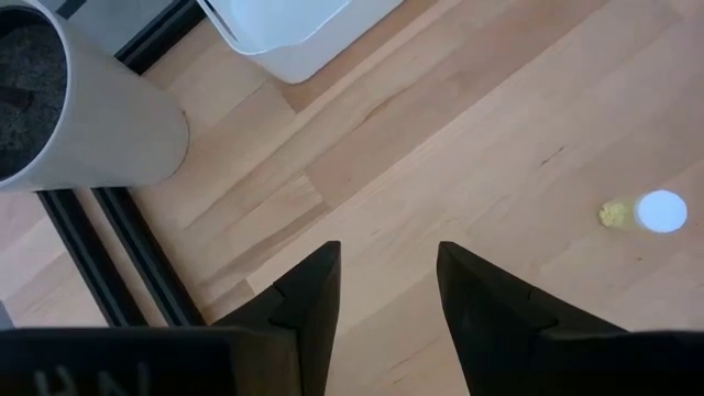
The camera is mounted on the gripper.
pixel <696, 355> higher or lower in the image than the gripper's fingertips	Lower
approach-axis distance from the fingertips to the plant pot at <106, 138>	16.0 centimetres
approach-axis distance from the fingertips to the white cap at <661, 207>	11.0 centimetres
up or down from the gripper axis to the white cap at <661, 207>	Down
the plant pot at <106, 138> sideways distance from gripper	Left by 19.2 centimetres
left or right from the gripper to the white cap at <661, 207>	Right
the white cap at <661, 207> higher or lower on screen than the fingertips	Higher
